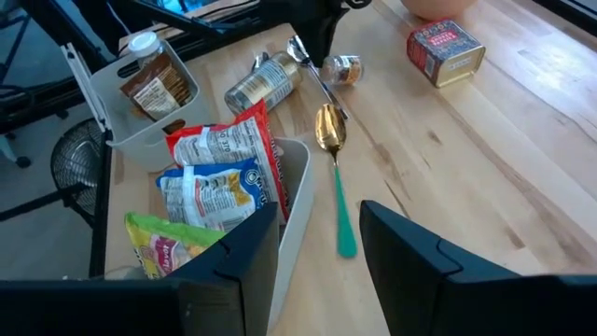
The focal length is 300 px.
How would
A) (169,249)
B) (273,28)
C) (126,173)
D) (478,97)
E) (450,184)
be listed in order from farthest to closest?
(273,28) > (126,173) > (478,97) > (450,184) > (169,249)

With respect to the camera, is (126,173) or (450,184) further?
(126,173)

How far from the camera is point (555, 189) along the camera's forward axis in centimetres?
31.8

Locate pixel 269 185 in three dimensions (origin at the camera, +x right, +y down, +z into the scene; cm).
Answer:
(-3.0, 2.0, 32.6)

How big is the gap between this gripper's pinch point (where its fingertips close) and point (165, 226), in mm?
185

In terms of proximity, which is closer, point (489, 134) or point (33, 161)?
point (489, 134)

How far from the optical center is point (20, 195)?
5.527ft

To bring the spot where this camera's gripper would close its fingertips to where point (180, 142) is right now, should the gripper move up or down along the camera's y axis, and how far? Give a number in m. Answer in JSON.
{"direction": "up", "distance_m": 0.043}

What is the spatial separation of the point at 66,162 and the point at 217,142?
1013 mm

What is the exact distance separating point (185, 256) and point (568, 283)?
9.39 inches

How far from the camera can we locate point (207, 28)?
0.555 m

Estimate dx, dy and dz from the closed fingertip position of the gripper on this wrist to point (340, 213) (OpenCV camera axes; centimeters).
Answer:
(4.0, 3.6, 24.3)

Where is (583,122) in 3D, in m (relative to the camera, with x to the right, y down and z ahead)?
(0.335, -0.050, 0.352)

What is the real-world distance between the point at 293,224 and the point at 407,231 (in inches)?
8.29

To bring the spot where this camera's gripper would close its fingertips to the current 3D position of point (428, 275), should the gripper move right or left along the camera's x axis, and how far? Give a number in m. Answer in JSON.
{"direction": "right", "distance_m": 0.019}

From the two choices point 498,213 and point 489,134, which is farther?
point 489,134

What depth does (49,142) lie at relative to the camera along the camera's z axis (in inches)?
74.73

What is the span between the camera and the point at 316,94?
1.531 ft

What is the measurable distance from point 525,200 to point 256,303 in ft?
1.158

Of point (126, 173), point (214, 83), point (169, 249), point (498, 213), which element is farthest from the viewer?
point (214, 83)

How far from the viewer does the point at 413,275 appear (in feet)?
0.244

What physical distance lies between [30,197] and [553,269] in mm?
2193

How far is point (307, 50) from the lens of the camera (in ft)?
1.376

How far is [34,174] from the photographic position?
1760mm

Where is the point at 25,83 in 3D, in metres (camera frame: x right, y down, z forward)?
(-2.085, -0.633, 2.320)

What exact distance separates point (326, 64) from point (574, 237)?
34.8 cm

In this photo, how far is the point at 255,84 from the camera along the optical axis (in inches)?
16.64
